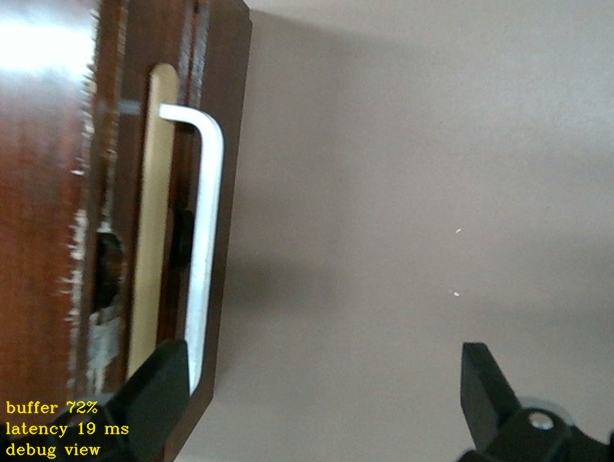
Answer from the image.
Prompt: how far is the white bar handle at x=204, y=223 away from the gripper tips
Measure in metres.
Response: 0.12 m

